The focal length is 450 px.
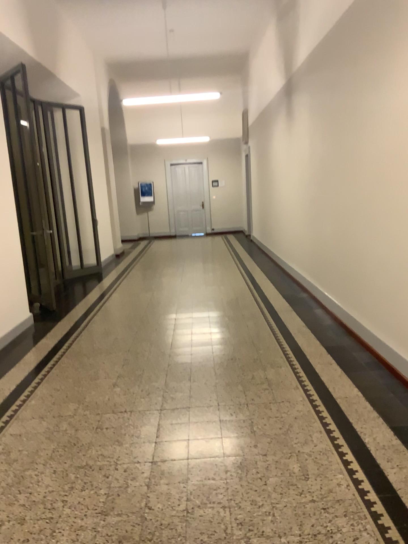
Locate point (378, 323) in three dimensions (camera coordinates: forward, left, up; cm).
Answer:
(370, -144, -47)

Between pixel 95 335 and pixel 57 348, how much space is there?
1.43ft

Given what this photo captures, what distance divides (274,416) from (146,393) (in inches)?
39.1

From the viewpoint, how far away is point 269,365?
148 inches

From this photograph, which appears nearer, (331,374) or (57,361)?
(331,374)

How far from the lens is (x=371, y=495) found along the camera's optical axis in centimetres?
212

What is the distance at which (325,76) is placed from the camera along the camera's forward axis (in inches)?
188

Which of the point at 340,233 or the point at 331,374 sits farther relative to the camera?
the point at 340,233

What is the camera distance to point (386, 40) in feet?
10.8

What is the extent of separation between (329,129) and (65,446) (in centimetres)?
389

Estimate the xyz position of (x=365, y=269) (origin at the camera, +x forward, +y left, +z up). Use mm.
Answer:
(3865, -1398, -33)

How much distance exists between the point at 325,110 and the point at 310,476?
383cm

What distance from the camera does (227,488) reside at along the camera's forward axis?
2.24 meters

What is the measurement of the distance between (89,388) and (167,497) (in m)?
1.48

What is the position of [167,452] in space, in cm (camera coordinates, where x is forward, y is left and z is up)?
(258, 20, -107)

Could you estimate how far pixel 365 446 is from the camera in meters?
2.49

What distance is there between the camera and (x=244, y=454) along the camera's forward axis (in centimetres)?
251

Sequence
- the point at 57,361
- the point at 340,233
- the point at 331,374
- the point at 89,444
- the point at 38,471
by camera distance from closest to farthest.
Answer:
the point at 38,471 → the point at 89,444 → the point at 331,374 → the point at 57,361 → the point at 340,233

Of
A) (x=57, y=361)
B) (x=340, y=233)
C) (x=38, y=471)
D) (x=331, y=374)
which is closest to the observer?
(x=38, y=471)

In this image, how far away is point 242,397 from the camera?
10.6 feet

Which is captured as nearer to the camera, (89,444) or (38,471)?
(38,471)

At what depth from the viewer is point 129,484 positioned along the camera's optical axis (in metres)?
2.32

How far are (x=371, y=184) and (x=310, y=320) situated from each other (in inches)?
67.3
